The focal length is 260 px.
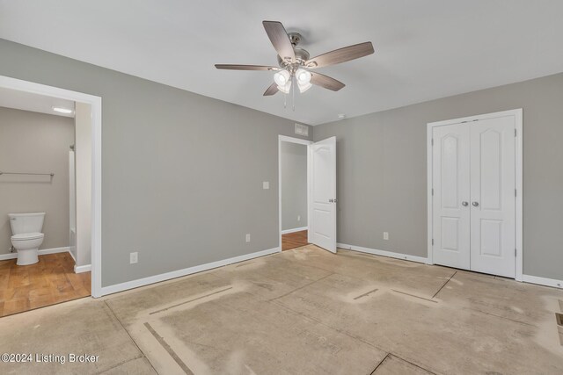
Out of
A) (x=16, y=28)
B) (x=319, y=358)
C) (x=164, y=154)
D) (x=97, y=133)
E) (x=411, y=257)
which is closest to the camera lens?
(x=319, y=358)

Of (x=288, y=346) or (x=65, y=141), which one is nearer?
(x=288, y=346)

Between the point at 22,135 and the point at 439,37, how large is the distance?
6010 mm

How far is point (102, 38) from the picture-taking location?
229 centimetres

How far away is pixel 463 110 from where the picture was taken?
3686mm

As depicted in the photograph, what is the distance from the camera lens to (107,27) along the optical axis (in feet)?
7.03

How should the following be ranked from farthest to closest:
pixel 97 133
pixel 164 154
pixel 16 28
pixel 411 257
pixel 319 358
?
pixel 411 257 → pixel 164 154 → pixel 97 133 → pixel 16 28 → pixel 319 358

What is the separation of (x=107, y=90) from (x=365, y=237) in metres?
4.38

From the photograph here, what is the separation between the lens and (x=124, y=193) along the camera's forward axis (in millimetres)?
2990

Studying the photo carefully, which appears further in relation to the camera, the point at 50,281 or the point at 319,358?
the point at 50,281

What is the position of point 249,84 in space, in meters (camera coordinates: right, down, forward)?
(-0.41, -1.30, 3.29)

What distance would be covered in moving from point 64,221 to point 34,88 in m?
3.08

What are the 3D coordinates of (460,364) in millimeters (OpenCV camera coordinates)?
(1211, 1197, 1758)

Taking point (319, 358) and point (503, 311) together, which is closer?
point (319, 358)

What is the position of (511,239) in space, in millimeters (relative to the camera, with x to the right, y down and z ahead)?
(2953, 666, 3334)

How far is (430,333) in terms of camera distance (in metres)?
2.12

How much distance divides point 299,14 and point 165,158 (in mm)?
2318

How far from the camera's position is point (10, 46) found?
7.69ft

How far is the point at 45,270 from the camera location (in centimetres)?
364

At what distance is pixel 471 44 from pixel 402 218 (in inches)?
103

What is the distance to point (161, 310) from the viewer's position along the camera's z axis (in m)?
2.50

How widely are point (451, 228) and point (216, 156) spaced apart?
142 inches

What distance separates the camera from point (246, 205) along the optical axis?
4.25 m
